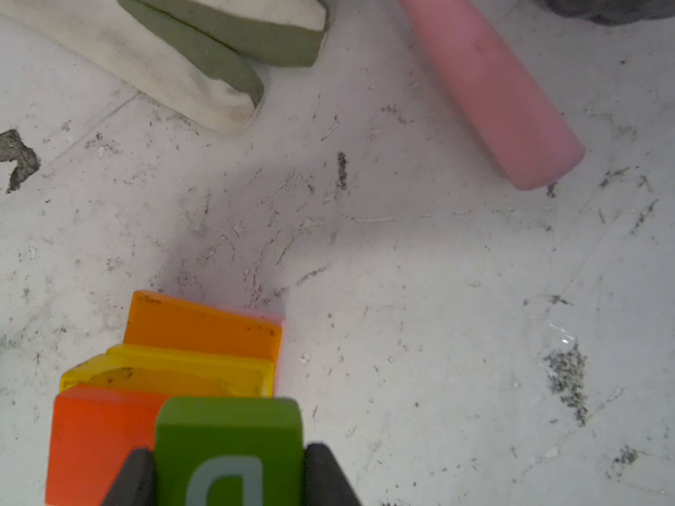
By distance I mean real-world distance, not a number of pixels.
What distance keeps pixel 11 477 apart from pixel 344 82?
0.22 meters

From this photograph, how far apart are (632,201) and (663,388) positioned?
0.225 feet

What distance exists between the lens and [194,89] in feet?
0.58

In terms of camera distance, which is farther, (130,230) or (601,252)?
(601,252)

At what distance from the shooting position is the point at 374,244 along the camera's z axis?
20.0 centimetres

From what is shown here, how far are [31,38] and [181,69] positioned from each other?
0.08m

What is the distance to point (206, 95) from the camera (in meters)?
0.18

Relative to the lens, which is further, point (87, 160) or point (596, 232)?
point (596, 232)

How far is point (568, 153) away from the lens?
0.608 feet

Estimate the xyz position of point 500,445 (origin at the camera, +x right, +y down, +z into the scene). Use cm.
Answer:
(6.0, 7.0, 20.7)

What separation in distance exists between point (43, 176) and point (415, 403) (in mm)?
187

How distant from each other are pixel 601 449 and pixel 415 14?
17.3 centimetres

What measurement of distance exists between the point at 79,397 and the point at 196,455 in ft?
0.14

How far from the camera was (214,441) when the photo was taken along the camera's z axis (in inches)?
3.31

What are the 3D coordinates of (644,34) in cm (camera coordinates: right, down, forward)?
(12.2, -8.6, 21.6)

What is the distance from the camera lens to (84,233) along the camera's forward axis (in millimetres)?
183

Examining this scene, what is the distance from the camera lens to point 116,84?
0.18 metres

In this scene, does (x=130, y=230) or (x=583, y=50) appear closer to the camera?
(x=130, y=230)

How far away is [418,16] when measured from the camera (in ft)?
0.58

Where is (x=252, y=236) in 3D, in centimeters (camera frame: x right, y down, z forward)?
(-3.8, -0.7, 19.3)

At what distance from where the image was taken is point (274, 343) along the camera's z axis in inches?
6.51
